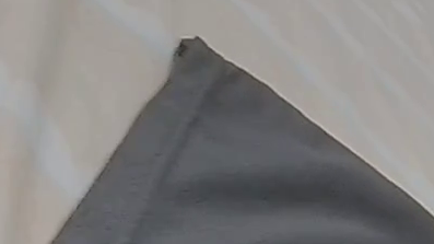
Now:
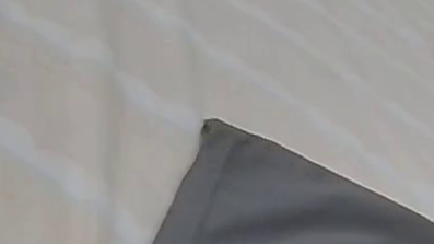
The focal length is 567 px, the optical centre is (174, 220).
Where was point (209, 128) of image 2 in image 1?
[187, 50]
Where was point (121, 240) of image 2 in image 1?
[46, 177]
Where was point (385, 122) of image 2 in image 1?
[383, 95]
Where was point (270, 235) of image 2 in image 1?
[256, 205]
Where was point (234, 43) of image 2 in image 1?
out of view
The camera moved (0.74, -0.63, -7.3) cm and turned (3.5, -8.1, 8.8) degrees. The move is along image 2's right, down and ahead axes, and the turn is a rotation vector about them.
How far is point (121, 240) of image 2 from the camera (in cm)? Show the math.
In image 1: (46, 177)
Lens distortion: small
Corrected for the turn = (46, 177) rotated by (-3.5, 8.1, -8.8) degrees = (126, 226)
Disparity in y = 226 - 240 = -14 px
Pixels from centre = 226 - 220 = 6 px
Depth = (focal length × move down - pixels from centre × move ahead) / disparity = (567 × (-0.63) - 6 × (-7.3)) / (-14) = (-357.21 - (-43.8)) / (-14) = -313.41 / (-14) = 22.4 cm
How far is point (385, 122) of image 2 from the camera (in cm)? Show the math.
In image 1: (383, 95)
Lens distortion: too large to triangulate
Depth by eye ≈ 36.1 cm
